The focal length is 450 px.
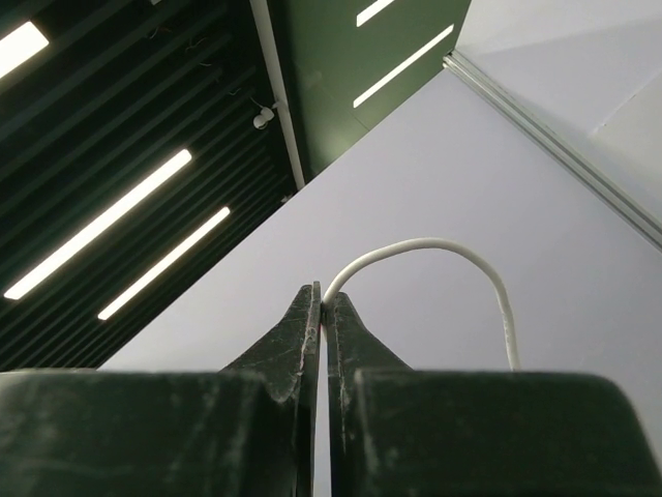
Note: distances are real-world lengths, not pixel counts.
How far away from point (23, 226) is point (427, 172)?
1.86m

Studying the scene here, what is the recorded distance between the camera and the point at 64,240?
7.452 ft

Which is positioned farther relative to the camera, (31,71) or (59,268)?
(59,268)

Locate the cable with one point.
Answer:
(471, 258)

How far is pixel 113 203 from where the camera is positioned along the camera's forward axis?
91.78 inches

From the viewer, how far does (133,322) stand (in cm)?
338.5

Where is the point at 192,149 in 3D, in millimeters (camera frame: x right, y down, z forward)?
(-760, -543, 2459)

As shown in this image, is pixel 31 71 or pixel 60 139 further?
pixel 60 139

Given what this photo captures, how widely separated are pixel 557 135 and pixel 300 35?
151.9 centimetres

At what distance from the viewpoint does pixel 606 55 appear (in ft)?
2.38

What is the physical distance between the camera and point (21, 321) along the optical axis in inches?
98.90

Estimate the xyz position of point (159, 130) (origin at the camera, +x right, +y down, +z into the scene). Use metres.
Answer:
(-0.839, -0.575, 2.189)

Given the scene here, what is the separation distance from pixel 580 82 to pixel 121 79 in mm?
1640

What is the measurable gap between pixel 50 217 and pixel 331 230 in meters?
1.79

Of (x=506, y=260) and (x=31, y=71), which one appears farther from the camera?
(x=31, y=71)

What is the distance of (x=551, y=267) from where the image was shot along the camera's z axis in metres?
0.89

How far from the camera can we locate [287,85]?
2.41 meters

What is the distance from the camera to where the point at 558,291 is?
0.87 m
